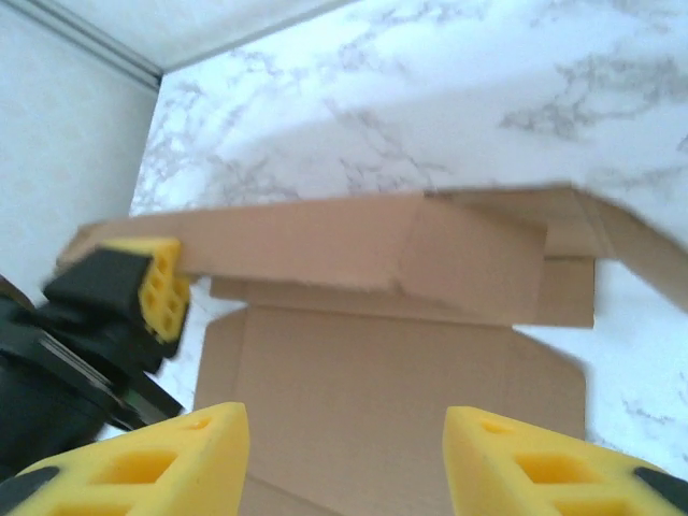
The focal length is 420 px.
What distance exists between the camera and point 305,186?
438 mm

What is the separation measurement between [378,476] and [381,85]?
1.138 ft

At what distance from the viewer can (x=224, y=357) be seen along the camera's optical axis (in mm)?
452

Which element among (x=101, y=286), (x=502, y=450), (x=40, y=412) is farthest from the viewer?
(x=101, y=286)

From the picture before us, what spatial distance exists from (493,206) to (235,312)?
343 millimetres

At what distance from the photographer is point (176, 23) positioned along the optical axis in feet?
1.925

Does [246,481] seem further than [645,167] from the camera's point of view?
Yes

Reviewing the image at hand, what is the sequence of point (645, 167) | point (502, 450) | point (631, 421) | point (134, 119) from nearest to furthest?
point (502, 450), point (631, 421), point (645, 167), point (134, 119)

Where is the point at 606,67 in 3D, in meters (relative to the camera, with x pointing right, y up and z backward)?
(0.184, 0.136, -0.293)

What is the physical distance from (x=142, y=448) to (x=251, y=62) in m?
0.562

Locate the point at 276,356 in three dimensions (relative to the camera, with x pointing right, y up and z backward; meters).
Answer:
(-0.065, -0.092, -0.409)

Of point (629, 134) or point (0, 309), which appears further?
point (629, 134)

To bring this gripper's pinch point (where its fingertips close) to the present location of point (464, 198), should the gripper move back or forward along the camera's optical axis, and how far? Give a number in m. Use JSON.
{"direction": "forward", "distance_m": 0.079}

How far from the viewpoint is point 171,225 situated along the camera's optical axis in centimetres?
27.1

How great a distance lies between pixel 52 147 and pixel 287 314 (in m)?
0.479

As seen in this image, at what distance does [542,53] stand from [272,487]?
1.402ft

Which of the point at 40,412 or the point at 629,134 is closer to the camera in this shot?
the point at 40,412

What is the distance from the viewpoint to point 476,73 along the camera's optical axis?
352 mm

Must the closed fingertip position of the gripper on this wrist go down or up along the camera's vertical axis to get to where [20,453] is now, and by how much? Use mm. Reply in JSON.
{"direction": "down", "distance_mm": 38}

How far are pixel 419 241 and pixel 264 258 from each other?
7.9 centimetres

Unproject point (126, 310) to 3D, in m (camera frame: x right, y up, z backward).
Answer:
(-0.101, -0.023, -0.195)

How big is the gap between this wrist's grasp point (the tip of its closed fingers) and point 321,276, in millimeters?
93

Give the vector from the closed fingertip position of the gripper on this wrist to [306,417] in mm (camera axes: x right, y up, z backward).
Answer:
(-33, -102, -280)

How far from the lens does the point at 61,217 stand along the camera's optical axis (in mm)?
629

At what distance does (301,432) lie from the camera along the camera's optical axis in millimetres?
374

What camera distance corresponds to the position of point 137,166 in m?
0.719

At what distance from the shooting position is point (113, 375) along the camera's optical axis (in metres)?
0.195
